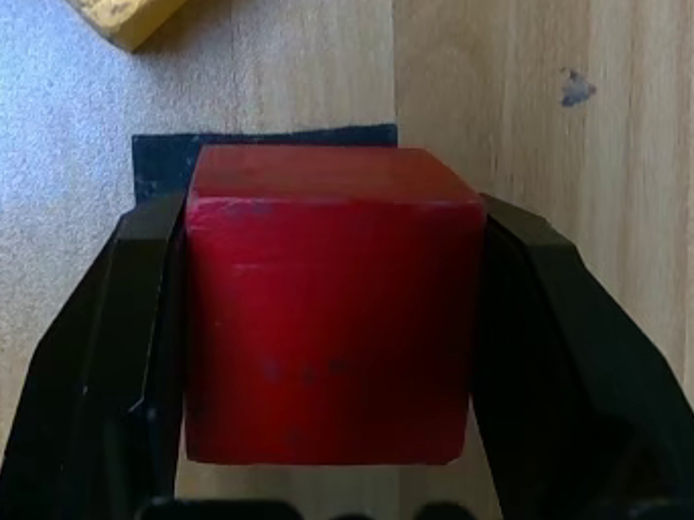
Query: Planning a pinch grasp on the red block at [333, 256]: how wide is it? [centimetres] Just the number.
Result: 3.9
